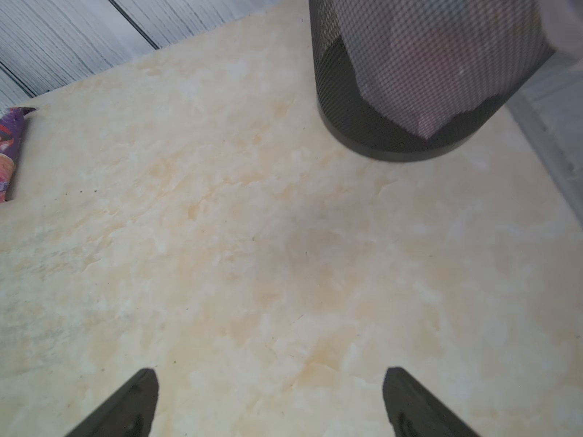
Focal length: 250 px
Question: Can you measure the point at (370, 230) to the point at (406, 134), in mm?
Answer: 95

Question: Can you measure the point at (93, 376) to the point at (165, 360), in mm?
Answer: 80

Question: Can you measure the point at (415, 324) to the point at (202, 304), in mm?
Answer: 200

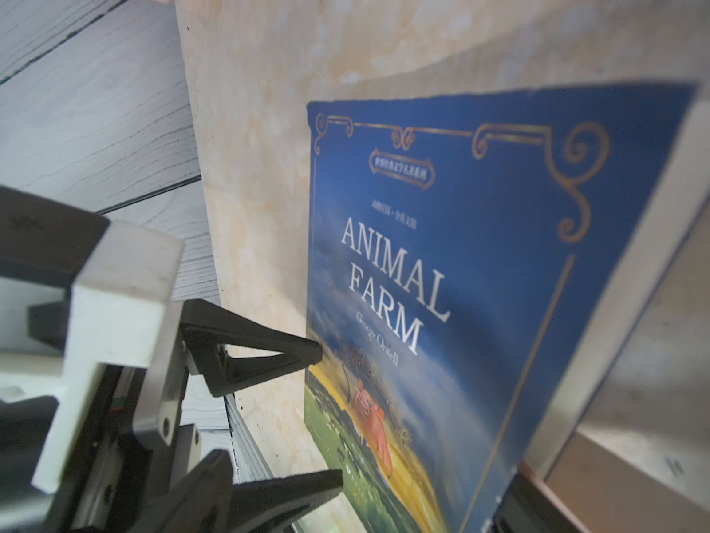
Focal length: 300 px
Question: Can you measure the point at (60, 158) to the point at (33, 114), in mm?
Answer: 44

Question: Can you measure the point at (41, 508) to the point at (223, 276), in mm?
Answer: 317

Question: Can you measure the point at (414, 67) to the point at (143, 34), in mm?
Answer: 425

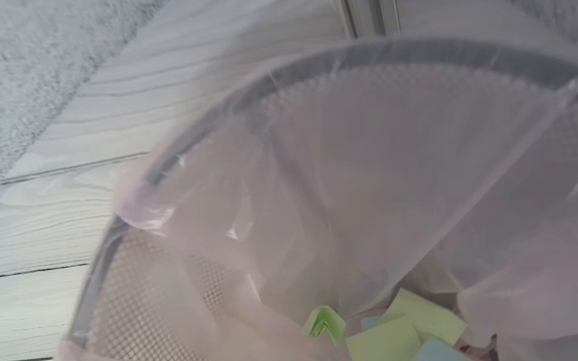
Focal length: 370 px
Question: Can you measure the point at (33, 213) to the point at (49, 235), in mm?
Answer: 24

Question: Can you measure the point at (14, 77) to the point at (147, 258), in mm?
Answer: 178

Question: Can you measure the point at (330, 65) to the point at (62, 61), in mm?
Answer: 212

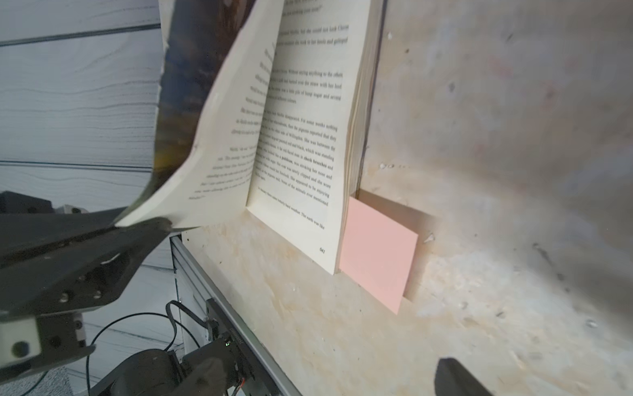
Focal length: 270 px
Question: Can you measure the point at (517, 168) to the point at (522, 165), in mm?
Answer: 2

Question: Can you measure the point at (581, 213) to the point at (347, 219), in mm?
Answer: 122

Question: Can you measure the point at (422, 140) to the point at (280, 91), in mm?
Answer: 132

